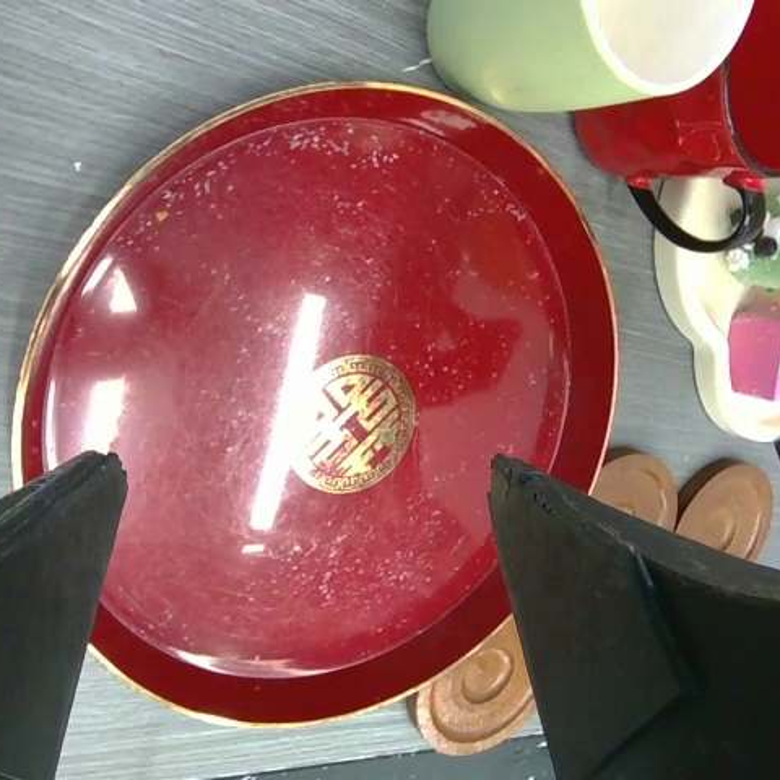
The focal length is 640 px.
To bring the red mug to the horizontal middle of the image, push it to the left.
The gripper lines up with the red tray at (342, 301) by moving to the right.
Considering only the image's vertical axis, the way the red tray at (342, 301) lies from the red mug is down.
